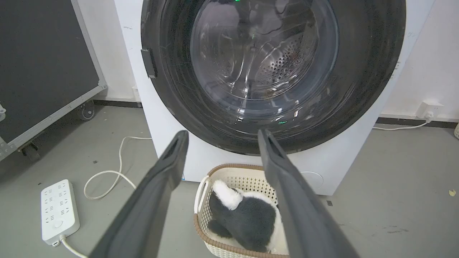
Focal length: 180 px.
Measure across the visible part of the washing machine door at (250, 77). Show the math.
True size ≈ 48.0 cm
Edges: (150, 77), (390, 77)
Size in the image = 390 - 150 = 240 px
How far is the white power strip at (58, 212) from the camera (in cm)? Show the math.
True size ≈ 11.6 cm
Edges: (40, 216), (76, 209)
Size in the image = √((76 - 40)² + (216 - 209)²) = 37 px
Distance from the camera = focal length · true size / size in the image = 180 · 11.6 / 37 = 56.4 cm
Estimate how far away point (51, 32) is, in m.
0.743
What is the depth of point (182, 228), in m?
0.537
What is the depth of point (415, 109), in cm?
91.8
